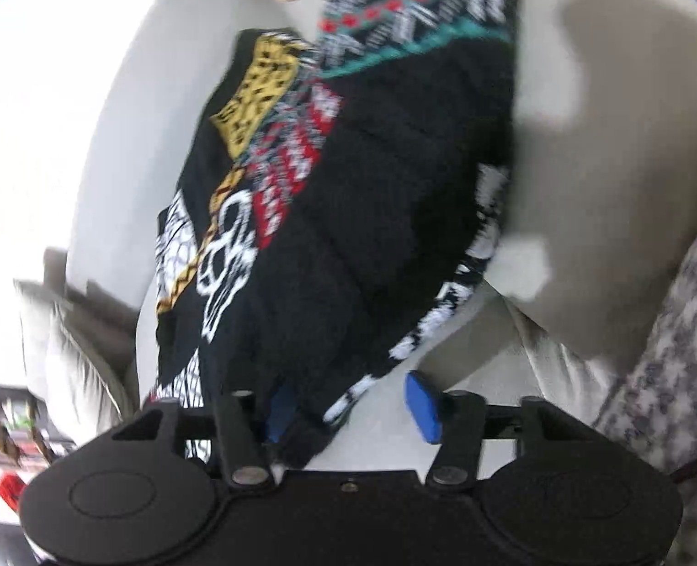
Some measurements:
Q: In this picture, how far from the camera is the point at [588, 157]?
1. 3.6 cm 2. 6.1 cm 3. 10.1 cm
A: 3
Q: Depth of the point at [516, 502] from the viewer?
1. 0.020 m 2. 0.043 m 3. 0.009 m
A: 2
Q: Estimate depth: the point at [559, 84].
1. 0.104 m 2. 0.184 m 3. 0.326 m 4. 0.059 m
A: 1
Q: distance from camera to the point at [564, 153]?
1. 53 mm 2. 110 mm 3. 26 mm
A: 2
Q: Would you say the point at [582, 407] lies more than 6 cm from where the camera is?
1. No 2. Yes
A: 2
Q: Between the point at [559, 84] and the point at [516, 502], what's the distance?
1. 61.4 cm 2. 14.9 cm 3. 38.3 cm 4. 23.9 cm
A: 2
